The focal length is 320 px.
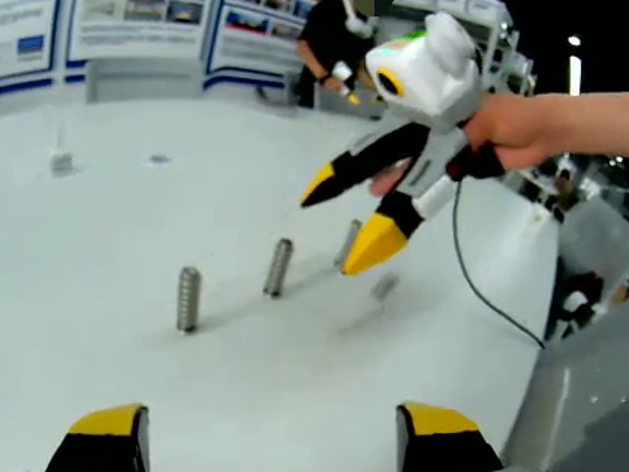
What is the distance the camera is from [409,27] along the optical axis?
115.33 inches

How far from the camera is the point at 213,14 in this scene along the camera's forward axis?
5.791ft

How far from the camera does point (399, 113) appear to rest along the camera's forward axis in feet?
0.816

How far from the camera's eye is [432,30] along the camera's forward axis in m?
0.170

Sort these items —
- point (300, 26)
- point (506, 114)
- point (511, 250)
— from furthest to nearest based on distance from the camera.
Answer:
point (300, 26), point (511, 250), point (506, 114)

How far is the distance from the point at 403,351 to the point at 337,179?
16.8 cm

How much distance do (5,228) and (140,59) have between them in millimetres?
859

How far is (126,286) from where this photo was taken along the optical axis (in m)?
0.235

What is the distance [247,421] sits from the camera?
17.4cm

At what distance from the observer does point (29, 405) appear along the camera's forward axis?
0.117 m

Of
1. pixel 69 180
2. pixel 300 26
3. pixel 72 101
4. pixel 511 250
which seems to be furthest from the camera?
pixel 300 26

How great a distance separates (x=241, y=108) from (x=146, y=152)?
61.3cm

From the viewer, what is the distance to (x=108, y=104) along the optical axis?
77.7cm

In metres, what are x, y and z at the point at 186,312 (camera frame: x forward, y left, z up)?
(0.206, 0.089, -0.054)

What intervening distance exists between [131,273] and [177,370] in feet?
0.364

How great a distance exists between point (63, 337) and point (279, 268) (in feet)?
0.609

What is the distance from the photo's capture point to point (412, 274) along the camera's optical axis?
0.389 m

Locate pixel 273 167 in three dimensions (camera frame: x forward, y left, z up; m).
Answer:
(0.574, 0.074, 0.128)

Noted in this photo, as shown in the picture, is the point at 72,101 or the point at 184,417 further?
the point at 72,101

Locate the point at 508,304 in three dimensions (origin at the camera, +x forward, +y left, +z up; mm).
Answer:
(407, -295, -95)

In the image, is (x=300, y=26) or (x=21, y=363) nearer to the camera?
(x=21, y=363)

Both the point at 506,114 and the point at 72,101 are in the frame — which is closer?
the point at 506,114

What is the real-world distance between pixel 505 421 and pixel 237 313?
0.897ft
